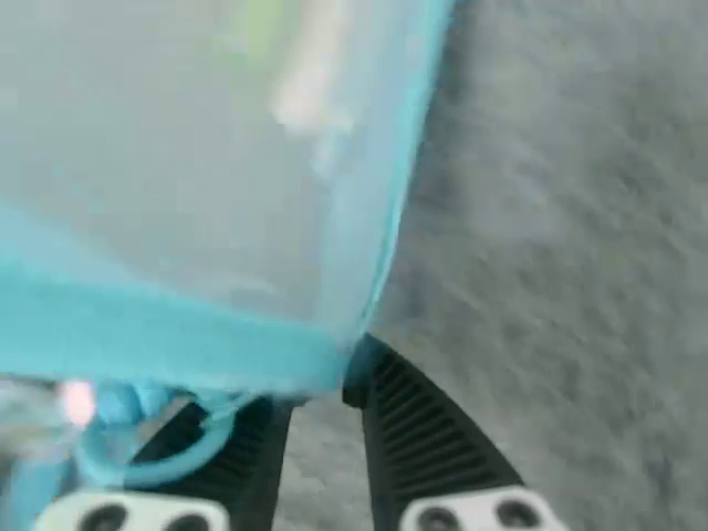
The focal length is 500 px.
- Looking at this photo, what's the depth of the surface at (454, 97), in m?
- The depth is 0.164 m.
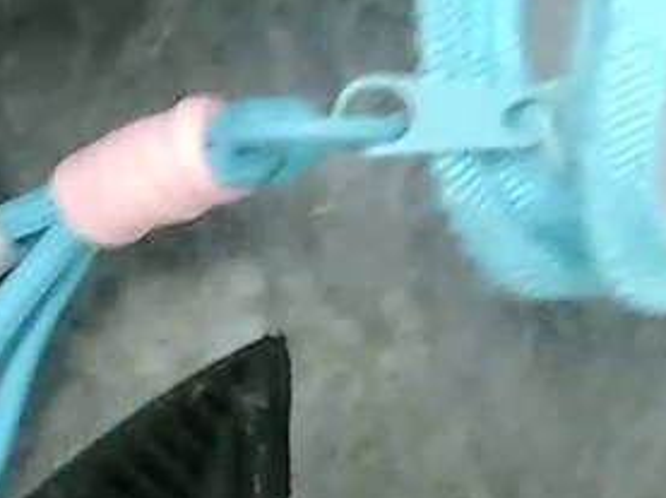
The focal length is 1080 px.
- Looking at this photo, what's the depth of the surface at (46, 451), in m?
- The depth is 0.187 m.
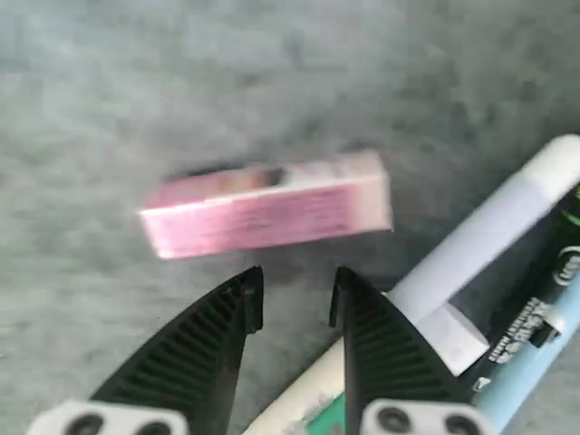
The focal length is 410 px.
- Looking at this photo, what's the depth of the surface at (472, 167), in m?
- The depth is 0.113 m.
